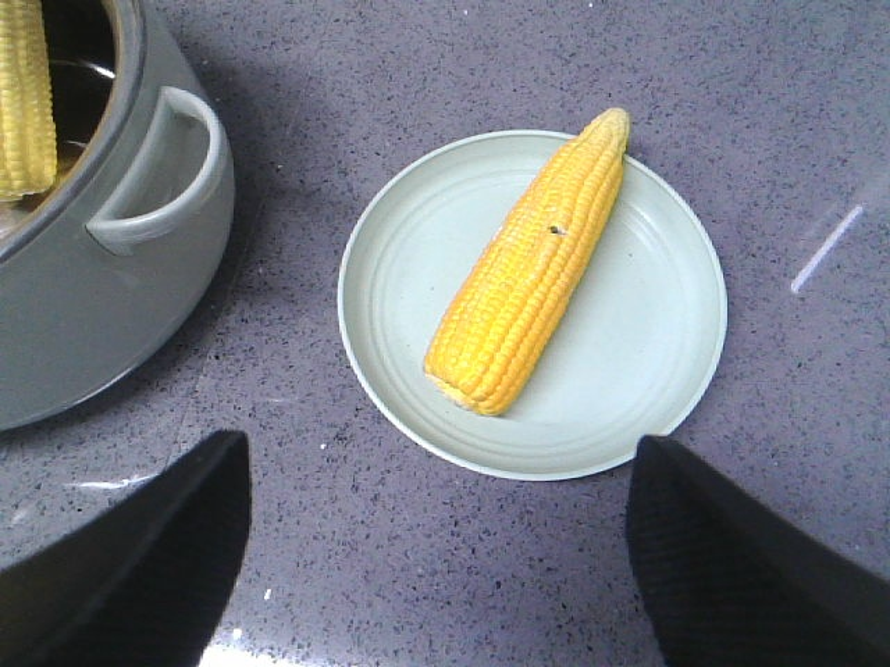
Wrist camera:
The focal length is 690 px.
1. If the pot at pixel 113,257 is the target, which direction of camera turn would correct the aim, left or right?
Left
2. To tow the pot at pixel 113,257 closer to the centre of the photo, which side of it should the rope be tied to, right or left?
Right
